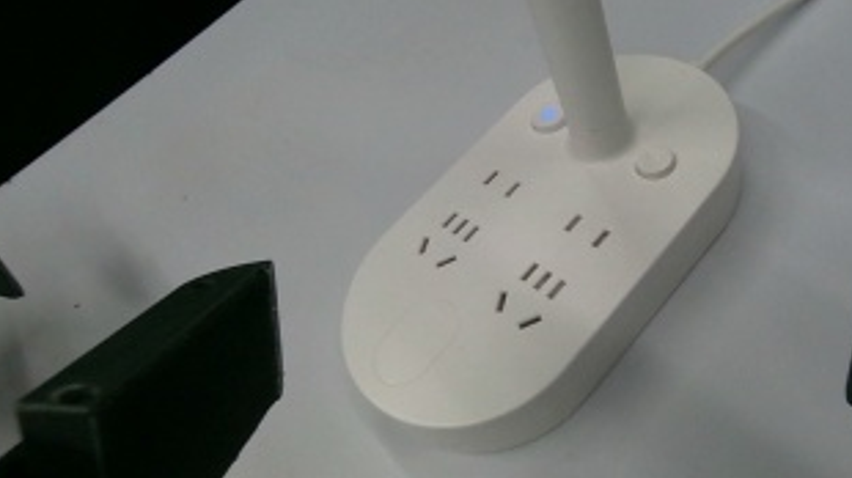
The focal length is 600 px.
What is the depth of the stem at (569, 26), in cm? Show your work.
Actual span ≈ 2.0 cm
Endpoints: (539, 36), (602, 16)
Apparent span = √((602 − 539)² + (36 − 16)²) = 66 px
Depth = focal length × actual span ÷ apparent span = 600 × 2.0 ÷ 66 = 18.2 cm
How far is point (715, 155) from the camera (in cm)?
21.3
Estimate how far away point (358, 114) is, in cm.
34.7
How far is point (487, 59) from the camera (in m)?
0.335
